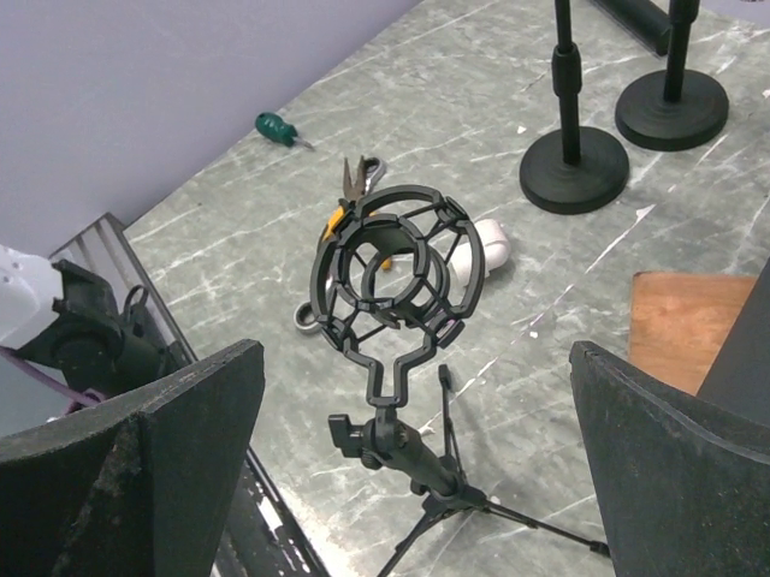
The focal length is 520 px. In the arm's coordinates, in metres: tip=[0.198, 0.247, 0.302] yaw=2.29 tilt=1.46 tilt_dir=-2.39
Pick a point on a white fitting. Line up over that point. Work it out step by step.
White fitting: at (497, 239)
Going straight down, the gripper lands at: (527, 514)
Error right in the image: about -0.005 m
Error up in the image: about 0.239 m
Image right, in the arm's axes = (cos(yaw), sin(yaw)) = (cos(2.29), sin(2.29)) = (-0.659, 0.752)
Image up, in the arm's axes = (-sin(yaw), cos(yaw)) = (-0.752, -0.659)
Move = error right * image right + error up * image up = -0.005 * (-0.659, 0.752) + 0.239 * (-0.752, -0.659) = (-0.176, -0.161) m
Goal = tip + move = (0.198, 0.247) + (-0.176, -0.161) = (0.022, 0.086) m
Length of the move = sqrt((-0.176)^2 + (-0.161)^2) = 0.239 m
Already lined up (within 0.02 m)? 0.239 >= 0.02, so no
